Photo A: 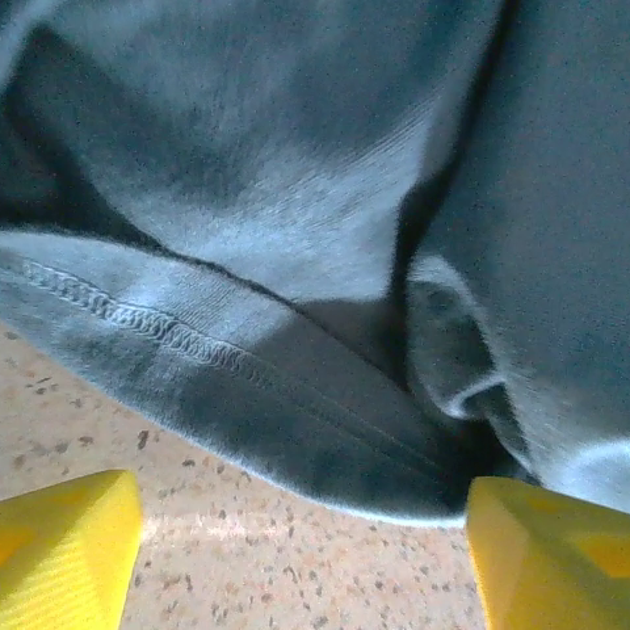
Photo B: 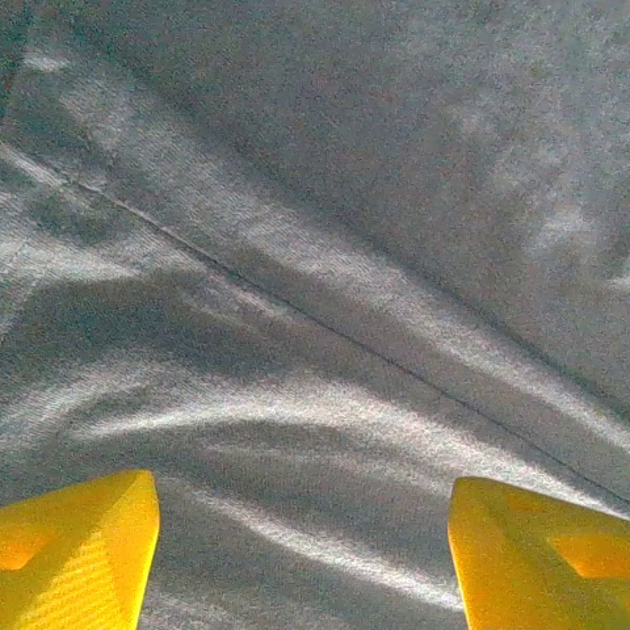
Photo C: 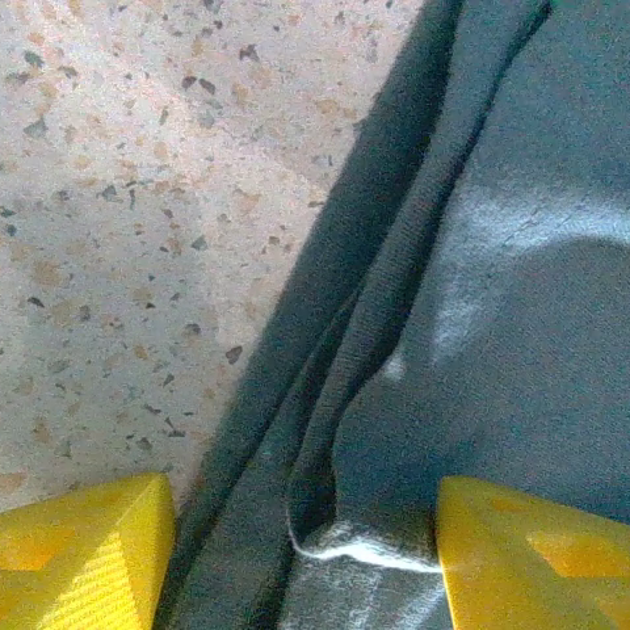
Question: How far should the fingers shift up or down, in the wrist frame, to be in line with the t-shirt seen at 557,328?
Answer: 1 inch up.

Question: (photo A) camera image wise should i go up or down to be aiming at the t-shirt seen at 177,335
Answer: Up.

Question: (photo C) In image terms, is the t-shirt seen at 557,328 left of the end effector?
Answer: No.

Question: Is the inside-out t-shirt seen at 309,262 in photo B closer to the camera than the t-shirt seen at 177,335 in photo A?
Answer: No.

